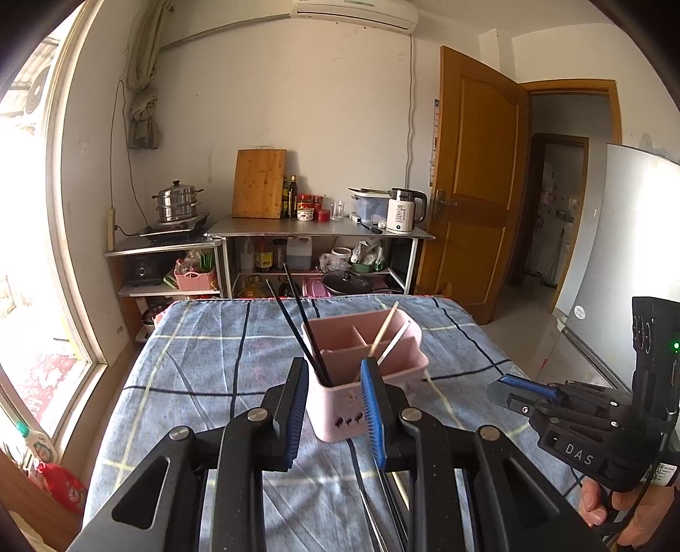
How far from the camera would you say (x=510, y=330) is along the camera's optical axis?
186.8 cm

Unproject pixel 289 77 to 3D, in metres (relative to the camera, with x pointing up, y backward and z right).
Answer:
(1.393, -1.191, -0.302)

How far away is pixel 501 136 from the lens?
1.205 metres

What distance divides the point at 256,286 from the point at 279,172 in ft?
2.429

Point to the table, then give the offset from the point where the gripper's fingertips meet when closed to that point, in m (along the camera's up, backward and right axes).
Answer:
[200,374], offset (-0.098, -0.264, -0.236)

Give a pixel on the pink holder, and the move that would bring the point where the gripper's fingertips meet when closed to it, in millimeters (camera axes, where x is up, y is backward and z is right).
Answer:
(343, 408), offset (-100, -165, 8)

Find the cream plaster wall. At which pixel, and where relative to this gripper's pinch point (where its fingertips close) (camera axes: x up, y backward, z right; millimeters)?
(332,119), offset (1159, -1244, -31)

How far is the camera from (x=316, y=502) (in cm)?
23.5

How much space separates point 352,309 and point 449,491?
0.577 m

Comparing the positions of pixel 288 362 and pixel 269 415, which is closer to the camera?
pixel 269 415

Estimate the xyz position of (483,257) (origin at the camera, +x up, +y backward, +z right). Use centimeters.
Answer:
(28.0, -161.7, 102.3)

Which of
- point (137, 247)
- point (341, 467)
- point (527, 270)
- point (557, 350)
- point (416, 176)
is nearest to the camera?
point (341, 467)

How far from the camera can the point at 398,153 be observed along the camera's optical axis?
5.039 feet

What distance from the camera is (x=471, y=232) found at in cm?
150.5

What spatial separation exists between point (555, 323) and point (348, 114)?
272.6 cm

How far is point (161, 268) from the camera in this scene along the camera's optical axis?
1247 mm

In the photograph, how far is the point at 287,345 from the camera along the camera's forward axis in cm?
49.5

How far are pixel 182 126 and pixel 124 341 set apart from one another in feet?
4.621

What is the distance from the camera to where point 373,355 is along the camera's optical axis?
32.5 centimetres

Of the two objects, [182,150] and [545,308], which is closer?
[182,150]
